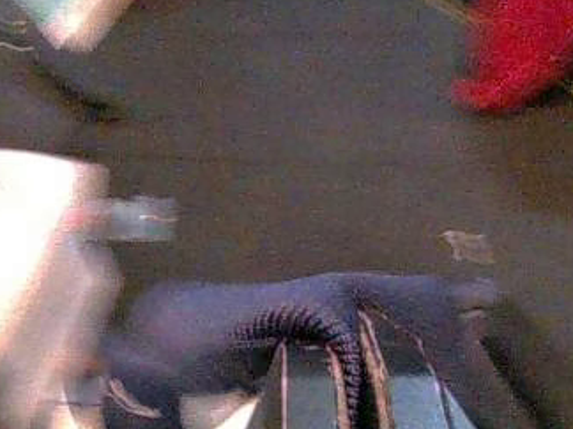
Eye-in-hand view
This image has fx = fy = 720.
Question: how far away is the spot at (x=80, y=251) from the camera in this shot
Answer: Its depth is about 0.789 m.

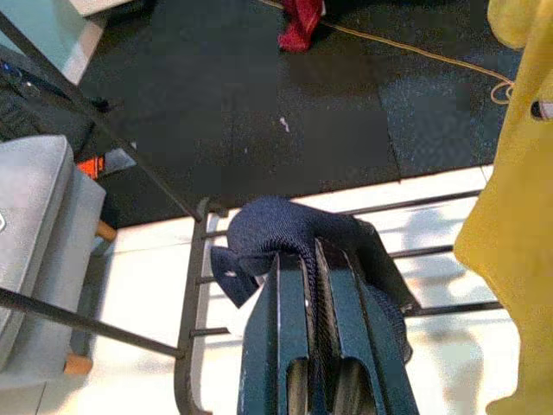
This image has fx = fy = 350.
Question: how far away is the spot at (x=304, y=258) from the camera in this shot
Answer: Its depth is about 0.100 m.

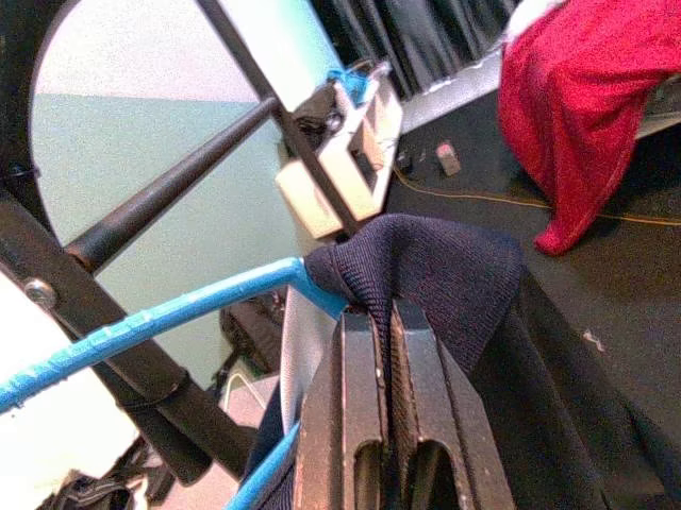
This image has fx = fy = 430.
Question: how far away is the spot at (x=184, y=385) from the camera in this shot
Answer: Its depth is about 0.190 m.

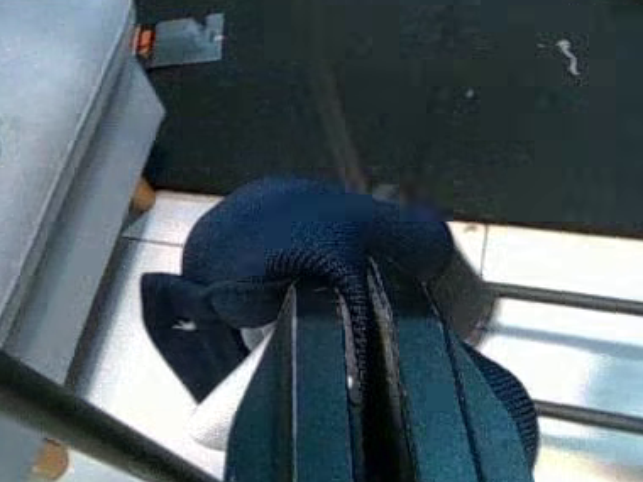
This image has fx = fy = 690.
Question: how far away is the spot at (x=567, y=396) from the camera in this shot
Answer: Its depth is about 0.746 m.

